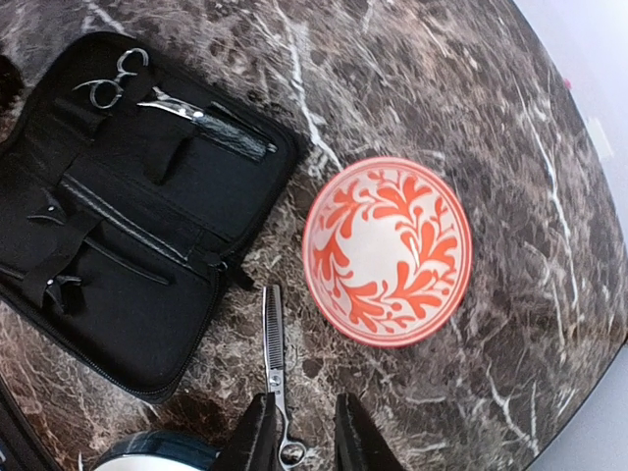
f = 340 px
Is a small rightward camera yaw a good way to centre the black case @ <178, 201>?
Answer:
no
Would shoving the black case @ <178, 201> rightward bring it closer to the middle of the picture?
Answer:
yes
